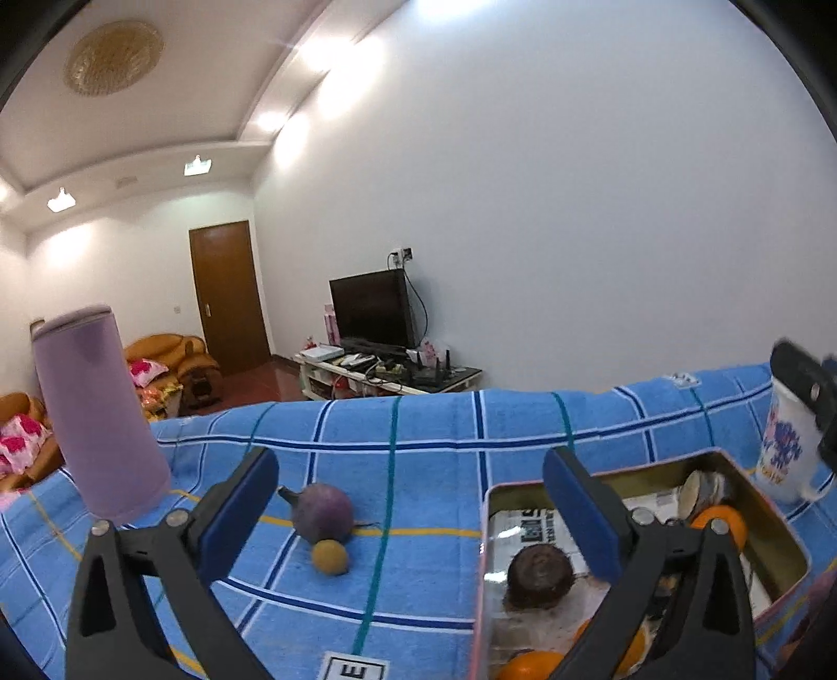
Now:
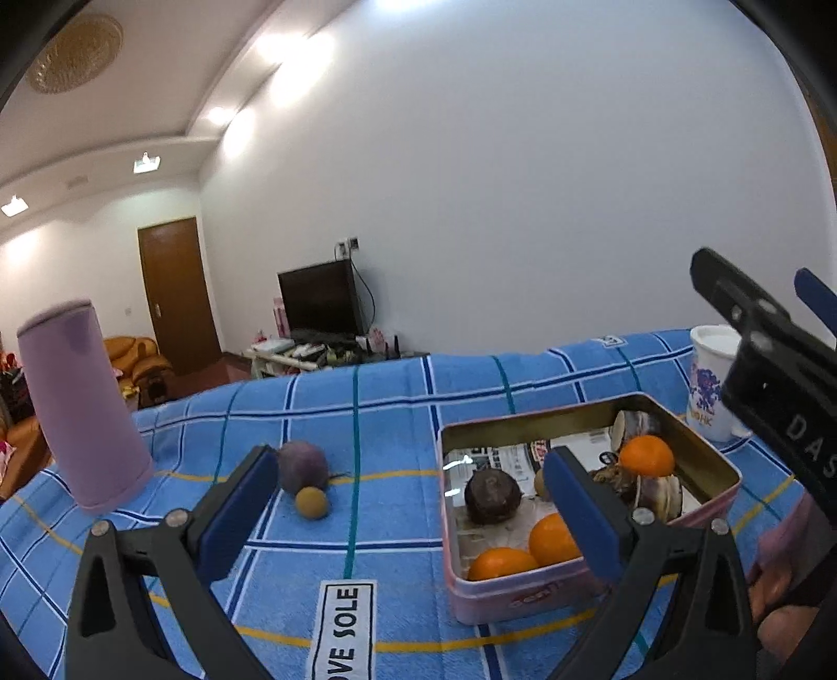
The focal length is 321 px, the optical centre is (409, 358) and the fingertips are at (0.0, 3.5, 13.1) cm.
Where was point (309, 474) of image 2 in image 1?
[329, 525]
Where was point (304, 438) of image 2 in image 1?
[329, 480]
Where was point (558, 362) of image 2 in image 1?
[627, 405]
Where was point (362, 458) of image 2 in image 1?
[395, 508]
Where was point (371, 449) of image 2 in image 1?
[406, 497]
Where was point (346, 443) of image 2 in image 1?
[378, 488]
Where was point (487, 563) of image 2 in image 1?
[519, 671]
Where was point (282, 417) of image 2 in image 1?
[309, 449]
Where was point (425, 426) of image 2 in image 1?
[470, 476]
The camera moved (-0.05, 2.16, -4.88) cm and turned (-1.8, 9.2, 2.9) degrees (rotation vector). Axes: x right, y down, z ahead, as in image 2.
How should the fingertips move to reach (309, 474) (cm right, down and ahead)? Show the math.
In image 1: (329, 525)
Lens distortion: too large to triangulate
Depth by eye ≈ 24.4 cm
Right of the camera ≈ -8.3 cm
Down from the camera ≈ 9.7 cm
From the fingertips = (right, down, depth) - fingertips = (-8.3, 9.7, 24.4) - (0.0, 3.5, 13.1) = (-8.3, 6.2, 11.3) cm
Would the fingertips close on that exact spot? no
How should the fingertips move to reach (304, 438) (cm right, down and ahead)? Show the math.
In image 1: (329, 480)
Lens distortion: small
Without the rotation = (329, 480) rotated by (1.8, -9.2, -2.9) degrees = (279, 480)
Disparity in y = 480 - 438 = 42 px
Pixels from centre = 480 - 358 = 122 px
Depth = (focal length × move down - pixels from centre × move ahead) / disparity = (321 × 2.16 - 122 × (-4.88)) / 42 = (693.36 - (-595.36)) / 42 = 1288.72 / 42 = 30.7 cm
Right of the camera ≈ -10.7 cm
Down from the camera ≈ 8.2 cm
From the fingertips = (right, down, depth) - fingertips = (-10.7, 8.2, 30.7) - (0.0, 3.5, 13.1) = (-10.7, 4.7, 17.6) cm
Would the fingertips close on that exact spot? no
